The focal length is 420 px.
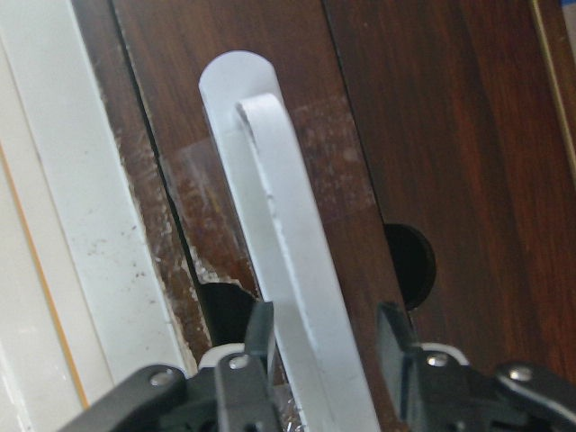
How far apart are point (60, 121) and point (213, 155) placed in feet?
0.188

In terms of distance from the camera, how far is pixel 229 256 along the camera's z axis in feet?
0.539

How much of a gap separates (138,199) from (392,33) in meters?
0.125

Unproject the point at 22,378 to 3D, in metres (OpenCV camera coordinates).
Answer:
(-0.102, 0.061, 0.156)

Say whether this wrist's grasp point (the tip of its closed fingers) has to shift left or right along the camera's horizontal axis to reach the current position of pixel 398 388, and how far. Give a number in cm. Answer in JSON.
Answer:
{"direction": "right", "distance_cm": 1.9}

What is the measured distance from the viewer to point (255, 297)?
0.544 ft

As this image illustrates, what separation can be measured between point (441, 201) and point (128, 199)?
130 millimetres

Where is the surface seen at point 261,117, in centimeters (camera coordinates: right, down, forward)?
(-1.1, -3.1, 13.4)

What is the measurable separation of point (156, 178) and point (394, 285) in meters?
0.107

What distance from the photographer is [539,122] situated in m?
0.194

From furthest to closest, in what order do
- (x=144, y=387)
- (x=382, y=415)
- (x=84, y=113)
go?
(x=382, y=415) → (x=84, y=113) → (x=144, y=387)

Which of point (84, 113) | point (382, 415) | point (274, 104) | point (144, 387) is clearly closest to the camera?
point (144, 387)

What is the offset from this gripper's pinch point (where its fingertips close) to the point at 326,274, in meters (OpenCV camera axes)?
(-0.001, -0.019, -0.020)

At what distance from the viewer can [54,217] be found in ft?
0.515

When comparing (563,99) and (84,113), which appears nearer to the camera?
(84,113)

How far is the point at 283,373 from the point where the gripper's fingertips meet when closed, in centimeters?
3.1

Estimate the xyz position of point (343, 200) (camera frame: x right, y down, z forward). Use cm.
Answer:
(2.0, -0.6, 17.5)

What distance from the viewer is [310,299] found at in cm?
13.7

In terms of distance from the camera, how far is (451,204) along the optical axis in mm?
186

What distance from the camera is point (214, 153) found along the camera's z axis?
0.162m

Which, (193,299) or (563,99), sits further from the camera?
(563,99)

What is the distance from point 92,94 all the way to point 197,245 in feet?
0.226

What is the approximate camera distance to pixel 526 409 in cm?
9.6

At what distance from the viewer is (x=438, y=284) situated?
0.606 feet

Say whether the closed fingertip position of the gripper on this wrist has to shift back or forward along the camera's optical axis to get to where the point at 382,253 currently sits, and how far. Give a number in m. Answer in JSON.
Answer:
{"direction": "forward", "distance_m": 0.020}

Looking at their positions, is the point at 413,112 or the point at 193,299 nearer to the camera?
the point at 193,299

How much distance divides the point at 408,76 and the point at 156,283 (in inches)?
5.32
